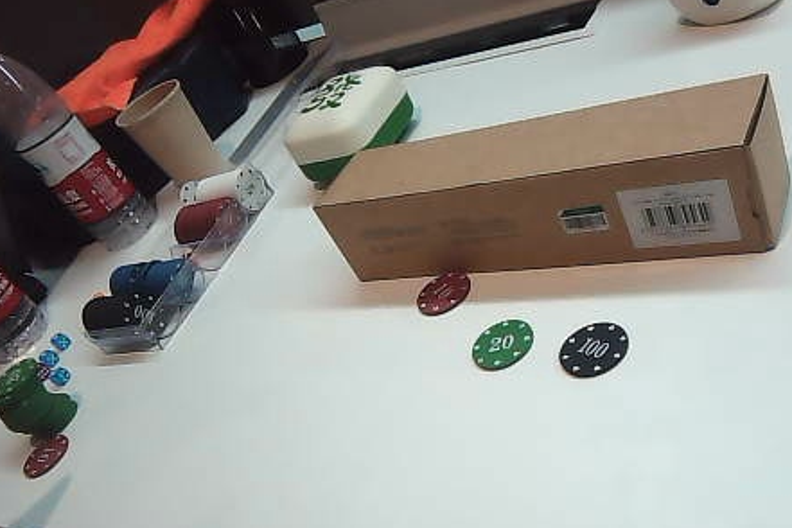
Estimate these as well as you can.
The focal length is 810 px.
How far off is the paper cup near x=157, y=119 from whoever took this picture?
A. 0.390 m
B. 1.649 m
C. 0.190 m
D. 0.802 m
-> D
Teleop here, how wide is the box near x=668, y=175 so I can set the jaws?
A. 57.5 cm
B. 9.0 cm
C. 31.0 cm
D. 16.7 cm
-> B
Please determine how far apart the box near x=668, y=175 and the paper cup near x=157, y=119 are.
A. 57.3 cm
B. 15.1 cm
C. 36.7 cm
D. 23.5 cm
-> A
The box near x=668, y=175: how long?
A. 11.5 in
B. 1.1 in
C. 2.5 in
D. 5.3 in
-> A
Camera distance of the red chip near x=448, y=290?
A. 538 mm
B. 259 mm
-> A
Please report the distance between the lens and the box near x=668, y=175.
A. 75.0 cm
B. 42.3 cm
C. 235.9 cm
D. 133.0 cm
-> B
